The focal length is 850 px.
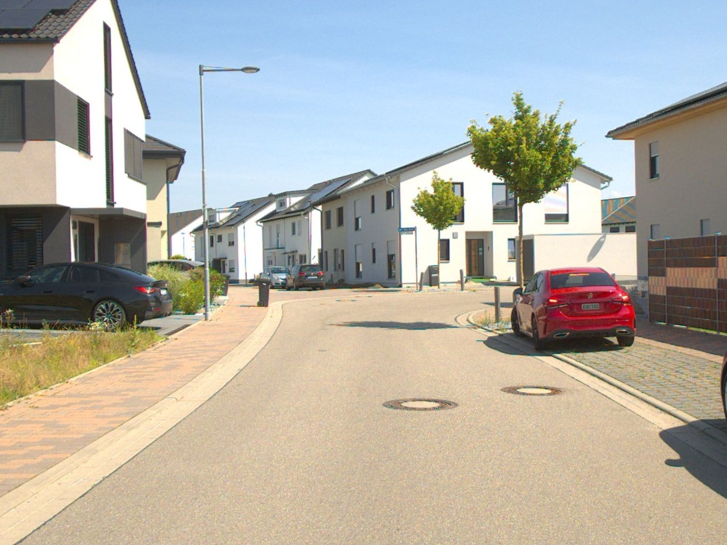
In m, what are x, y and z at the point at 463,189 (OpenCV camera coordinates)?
(5.71, -4.55, 48.77)

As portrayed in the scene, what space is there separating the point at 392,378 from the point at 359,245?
44.9m

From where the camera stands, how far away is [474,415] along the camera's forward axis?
347 inches

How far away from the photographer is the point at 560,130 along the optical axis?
20.0m

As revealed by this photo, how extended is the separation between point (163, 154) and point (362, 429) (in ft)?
101

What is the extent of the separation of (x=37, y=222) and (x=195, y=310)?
17.4 feet

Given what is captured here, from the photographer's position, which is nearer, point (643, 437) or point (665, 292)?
point (643, 437)

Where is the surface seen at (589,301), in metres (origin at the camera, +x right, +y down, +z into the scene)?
(3.96, 0.48, 14.76)

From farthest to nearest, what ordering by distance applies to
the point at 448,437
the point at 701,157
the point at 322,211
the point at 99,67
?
the point at 322,211 > the point at 701,157 > the point at 99,67 > the point at 448,437

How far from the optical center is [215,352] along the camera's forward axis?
1474 cm

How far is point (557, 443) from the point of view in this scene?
7.48 m

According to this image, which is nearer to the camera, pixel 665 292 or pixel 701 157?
pixel 665 292

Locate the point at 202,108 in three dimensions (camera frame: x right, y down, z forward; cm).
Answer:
(-425, -413, 2264)

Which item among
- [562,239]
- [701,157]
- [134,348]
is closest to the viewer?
[134,348]

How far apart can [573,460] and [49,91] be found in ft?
55.7

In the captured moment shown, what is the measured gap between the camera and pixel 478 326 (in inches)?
853

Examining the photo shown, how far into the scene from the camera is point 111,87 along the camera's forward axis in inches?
1006

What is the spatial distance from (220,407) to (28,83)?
44.9 feet

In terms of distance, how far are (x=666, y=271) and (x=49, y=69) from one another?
1496 cm

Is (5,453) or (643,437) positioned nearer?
(5,453)

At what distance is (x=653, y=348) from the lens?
48.0 ft

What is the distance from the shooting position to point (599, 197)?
5114 centimetres

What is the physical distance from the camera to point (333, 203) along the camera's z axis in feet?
205
